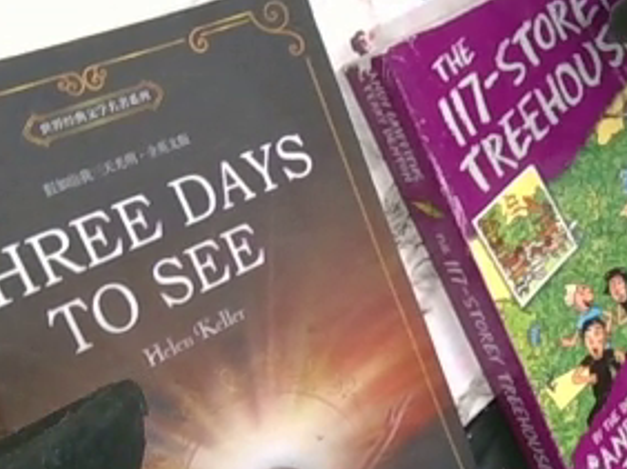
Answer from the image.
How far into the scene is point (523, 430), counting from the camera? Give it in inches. roughly 12.7 in
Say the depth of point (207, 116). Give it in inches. roughly 10.3 in
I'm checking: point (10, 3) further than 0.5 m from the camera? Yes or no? no
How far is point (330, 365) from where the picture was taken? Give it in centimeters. roughly 27.5 cm
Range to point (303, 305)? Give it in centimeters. roughly 27.3 cm
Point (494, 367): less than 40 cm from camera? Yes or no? yes
